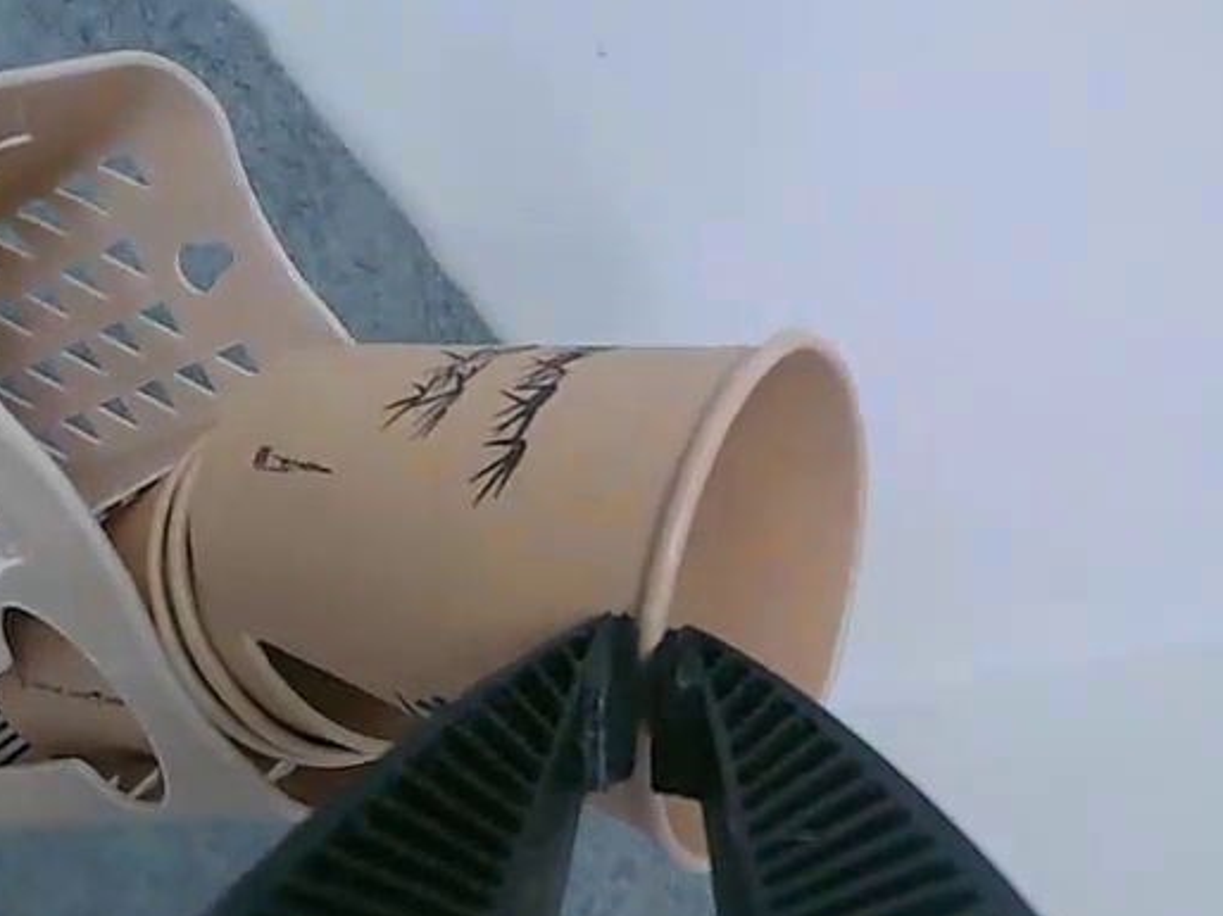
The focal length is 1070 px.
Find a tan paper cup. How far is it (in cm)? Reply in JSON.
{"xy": [412, 512], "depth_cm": 15.3}
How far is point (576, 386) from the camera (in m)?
0.15
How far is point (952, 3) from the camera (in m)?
0.40
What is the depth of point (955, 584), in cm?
61.6
